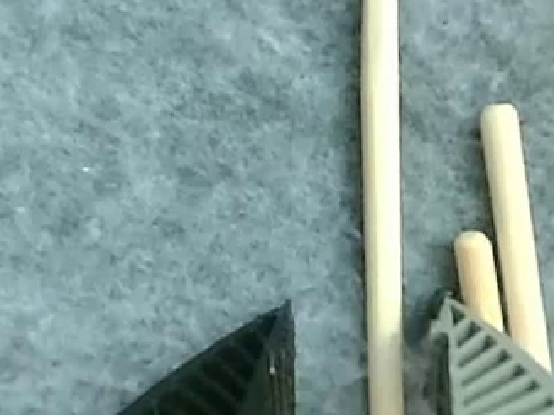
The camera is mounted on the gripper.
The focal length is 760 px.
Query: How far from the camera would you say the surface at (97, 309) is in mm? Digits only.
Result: 122
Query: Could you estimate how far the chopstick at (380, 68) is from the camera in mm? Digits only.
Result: 113
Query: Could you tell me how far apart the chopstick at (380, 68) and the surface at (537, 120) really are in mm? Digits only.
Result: 26
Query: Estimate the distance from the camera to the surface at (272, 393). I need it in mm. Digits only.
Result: 113
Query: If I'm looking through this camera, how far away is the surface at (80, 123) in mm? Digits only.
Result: 117
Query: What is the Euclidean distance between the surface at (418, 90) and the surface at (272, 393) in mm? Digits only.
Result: 51
